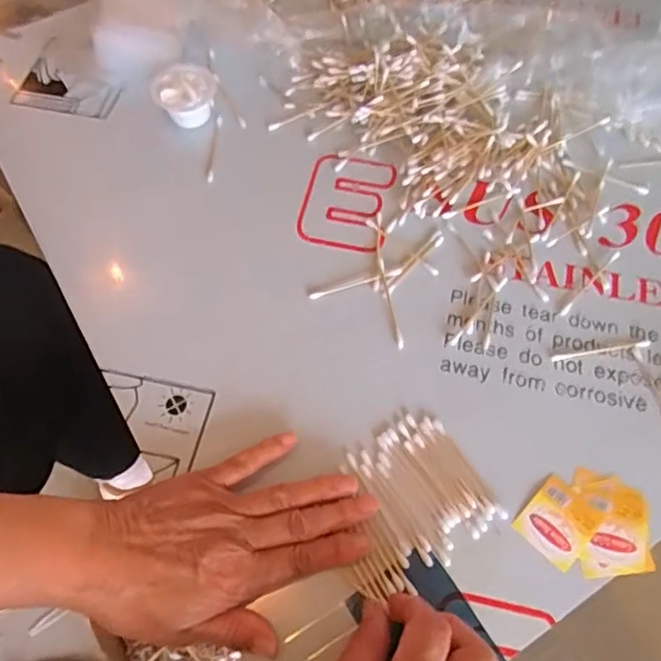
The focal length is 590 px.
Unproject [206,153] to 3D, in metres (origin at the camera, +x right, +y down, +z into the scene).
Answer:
(-0.103, -0.147, 0.486)

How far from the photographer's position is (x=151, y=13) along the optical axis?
0.494 metres

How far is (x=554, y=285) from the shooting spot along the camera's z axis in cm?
43.8

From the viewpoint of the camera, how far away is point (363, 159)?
48.9 centimetres

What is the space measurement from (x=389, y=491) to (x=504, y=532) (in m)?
0.074

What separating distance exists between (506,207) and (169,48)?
1.053ft

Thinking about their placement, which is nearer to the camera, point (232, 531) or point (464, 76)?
point (232, 531)

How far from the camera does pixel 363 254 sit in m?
0.448

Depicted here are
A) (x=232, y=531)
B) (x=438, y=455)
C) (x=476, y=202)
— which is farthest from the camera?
(x=476, y=202)

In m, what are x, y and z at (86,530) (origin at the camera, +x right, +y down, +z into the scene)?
(-0.129, 0.105, 0.308)

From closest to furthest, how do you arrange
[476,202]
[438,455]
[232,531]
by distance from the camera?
[232,531] < [438,455] < [476,202]

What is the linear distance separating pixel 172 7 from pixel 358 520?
1.435ft

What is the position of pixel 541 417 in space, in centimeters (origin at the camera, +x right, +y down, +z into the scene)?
(14.1, 5.8, 39.2)

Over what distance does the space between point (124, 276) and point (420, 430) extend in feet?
0.815

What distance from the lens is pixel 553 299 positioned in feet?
1.419

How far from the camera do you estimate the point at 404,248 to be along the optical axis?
0.449 meters

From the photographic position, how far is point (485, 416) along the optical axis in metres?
0.393

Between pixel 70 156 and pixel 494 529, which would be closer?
pixel 494 529

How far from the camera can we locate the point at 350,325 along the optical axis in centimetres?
42.1

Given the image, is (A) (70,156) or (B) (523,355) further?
(A) (70,156)

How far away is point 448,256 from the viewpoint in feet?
1.455

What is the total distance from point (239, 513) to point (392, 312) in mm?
178

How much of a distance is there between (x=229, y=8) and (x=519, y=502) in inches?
17.90
